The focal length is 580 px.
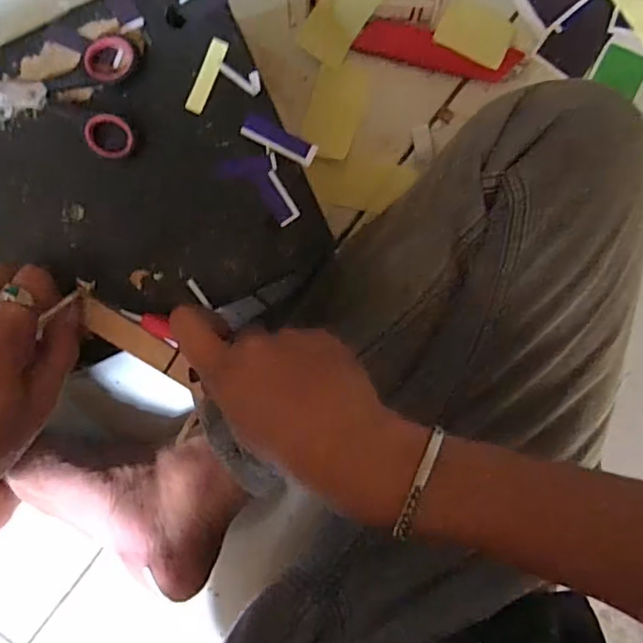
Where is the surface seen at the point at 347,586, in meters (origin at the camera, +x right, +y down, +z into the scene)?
(0.017, 0.177, 0.402)

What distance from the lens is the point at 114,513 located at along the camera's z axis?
0.46 metres

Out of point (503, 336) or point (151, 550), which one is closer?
point (503, 336)

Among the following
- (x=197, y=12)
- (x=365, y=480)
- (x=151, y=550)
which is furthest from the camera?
(x=151, y=550)

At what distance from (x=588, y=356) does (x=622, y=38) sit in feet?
0.89

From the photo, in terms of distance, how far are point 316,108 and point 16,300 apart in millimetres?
289

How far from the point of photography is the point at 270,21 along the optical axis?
0.47m

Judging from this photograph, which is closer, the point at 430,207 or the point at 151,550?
the point at 430,207

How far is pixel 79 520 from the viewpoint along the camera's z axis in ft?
1.55

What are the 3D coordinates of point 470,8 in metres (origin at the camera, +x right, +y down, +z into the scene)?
(0.118, -0.250, 0.463)

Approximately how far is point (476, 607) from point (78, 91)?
395 millimetres

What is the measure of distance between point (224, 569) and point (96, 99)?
41.8cm

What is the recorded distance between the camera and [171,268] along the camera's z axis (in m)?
0.37

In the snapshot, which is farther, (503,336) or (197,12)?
(503,336)

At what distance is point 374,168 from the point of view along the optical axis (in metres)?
0.49

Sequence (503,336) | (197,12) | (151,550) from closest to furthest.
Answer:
(197,12) < (503,336) < (151,550)

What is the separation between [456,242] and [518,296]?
54mm

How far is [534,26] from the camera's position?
472 mm

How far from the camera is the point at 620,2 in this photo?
0.46 metres

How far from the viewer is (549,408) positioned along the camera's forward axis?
0.39 meters

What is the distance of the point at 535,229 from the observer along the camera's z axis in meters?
0.37

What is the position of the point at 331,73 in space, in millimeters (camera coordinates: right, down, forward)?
(8, -205, 474)

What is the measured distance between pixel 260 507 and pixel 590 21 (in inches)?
19.81
